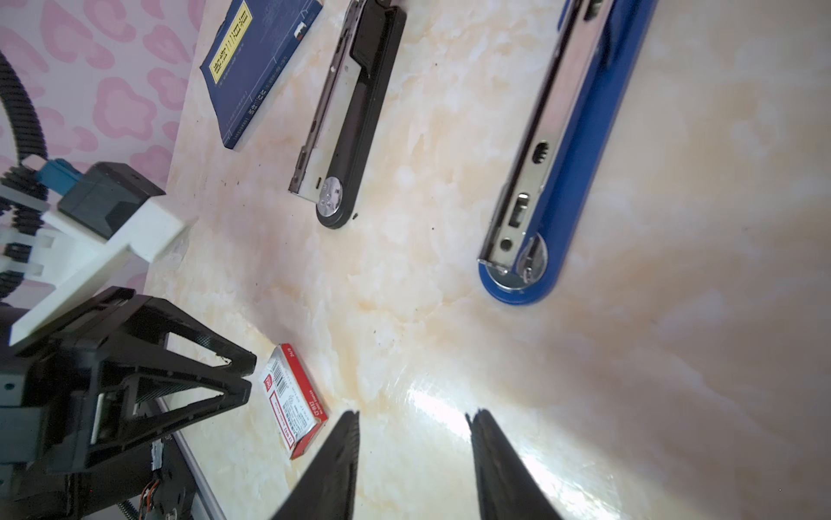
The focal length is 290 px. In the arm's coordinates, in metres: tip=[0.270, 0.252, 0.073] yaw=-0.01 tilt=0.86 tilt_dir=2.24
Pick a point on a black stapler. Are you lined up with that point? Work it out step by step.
Black stapler: pixel (359, 112)
Where the gripper would land if lowered straight down: (486, 385)
Error right in the picture: about -0.082 m
Error up in the picture: about 0.168 m
Picture right, in the arm's axes = (cos(yaw), sin(yaw)) = (cos(-0.01), sin(-0.01)) = (1.000, -0.010)
Picture up, in the arm's axes = (-sin(yaw), cos(yaw)) = (0.010, 1.000)
Move = error right * picture right + error up * picture up = -0.082 * (1.000, -0.010) + 0.168 * (0.010, 1.000) = (-0.080, 0.169) m
Target = tip + move = (0.270, 0.252) + (-0.080, 0.169) = (0.190, 0.421) m
Distance to move = sqrt((-0.080)^2 + 0.169^2) = 0.187 m
Lined up (within 0.02 m)? 0.187 >= 0.02, so no
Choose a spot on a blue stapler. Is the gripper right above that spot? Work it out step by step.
Blue stapler: pixel (585, 180)
Where the gripper would land if lowered straight down: (486, 385)
Error right in the picture: about 0.052 m
Error up in the picture: about 0.087 m
Picture right, in the arm's axes = (cos(yaw), sin(yaw)) = (cos(-0.01), sin(-0.01)) = (1.000, -0.010)
Picture up, in the arm's axes = (-sin(yaw), cos(yaw)) = (0.010, 1.000)
Move = error right * picture right + error up * picture up = 0.052 * (1.000, -0.010) + 0.087 * (0.010, 1.000) = (0.053, 0.086) m
Target = tip + move = (0.270, 0.252) + (0.053, 0.086) = (0.323, 0.338) m
Distance to move = sqrt(0.053^2 + 0.086^2) = 0.101 m
Lined up (within 0.02 m)? 0.101 >= 0.02, so no
